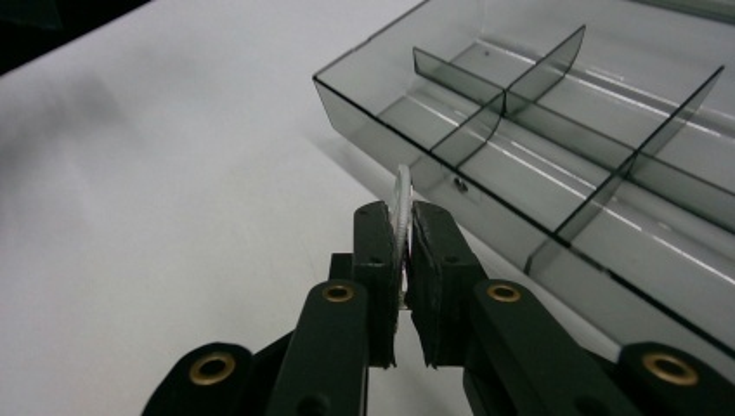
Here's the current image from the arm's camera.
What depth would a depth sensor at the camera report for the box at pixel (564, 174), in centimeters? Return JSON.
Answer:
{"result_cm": 16.5}
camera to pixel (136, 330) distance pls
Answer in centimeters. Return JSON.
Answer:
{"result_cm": 16.8}
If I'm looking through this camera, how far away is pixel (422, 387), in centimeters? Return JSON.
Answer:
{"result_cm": 13.1}
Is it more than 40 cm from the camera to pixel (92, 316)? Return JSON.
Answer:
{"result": false}
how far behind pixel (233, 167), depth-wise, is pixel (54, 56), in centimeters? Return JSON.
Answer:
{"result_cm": 14.5}
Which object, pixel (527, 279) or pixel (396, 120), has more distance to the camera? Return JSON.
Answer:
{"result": "pixel (396, 120)"}
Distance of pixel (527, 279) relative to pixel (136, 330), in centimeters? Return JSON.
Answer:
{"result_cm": 16.9}
